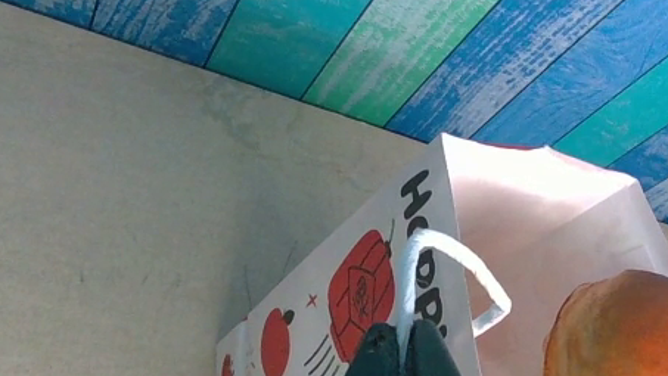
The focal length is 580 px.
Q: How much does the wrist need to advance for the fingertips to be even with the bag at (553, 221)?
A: Around 15.4 centimeters.
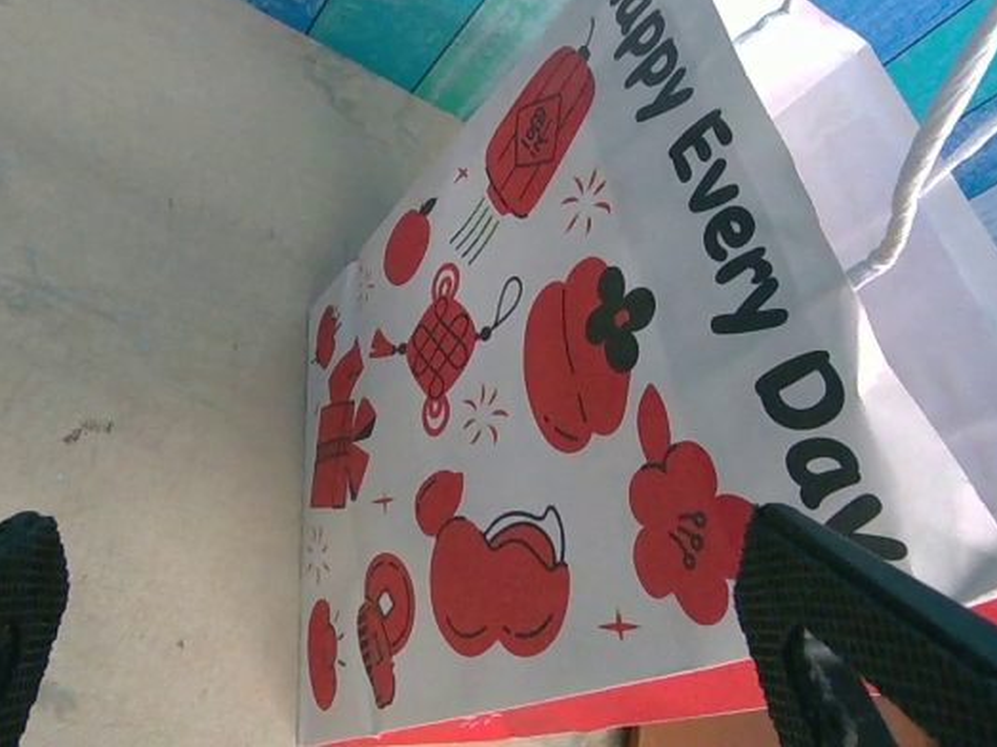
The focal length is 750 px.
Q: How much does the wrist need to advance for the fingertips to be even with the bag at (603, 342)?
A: Around 11.1 centimeters.
